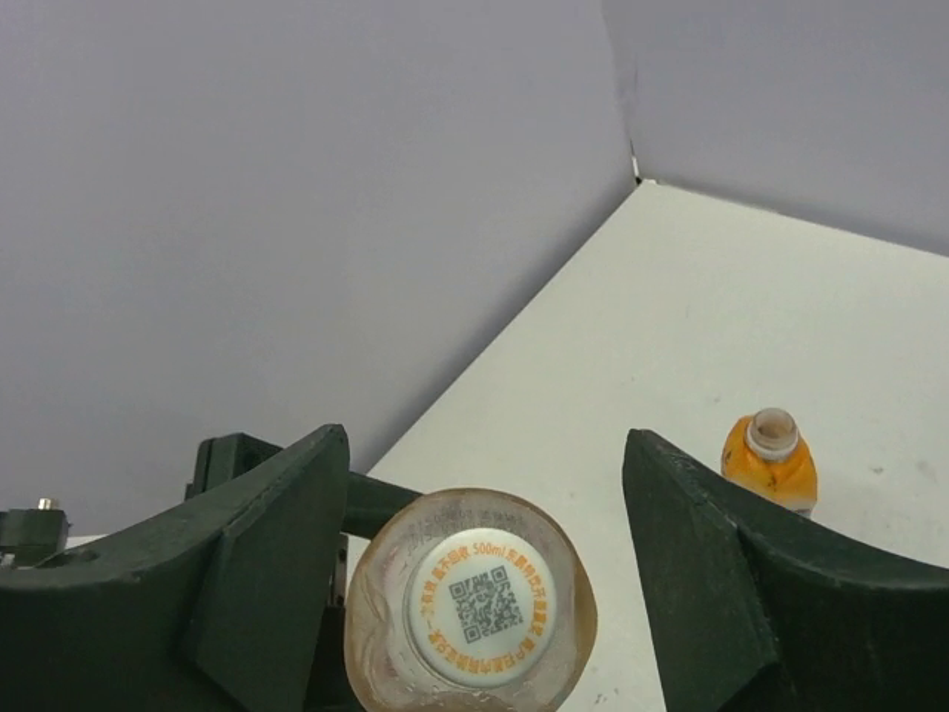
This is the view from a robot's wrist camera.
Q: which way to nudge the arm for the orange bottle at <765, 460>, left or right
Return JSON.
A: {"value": "right"}
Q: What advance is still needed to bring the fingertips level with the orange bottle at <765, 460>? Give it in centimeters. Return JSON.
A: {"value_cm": 13.5}
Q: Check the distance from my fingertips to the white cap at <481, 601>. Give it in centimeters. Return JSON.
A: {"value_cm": 3.8}
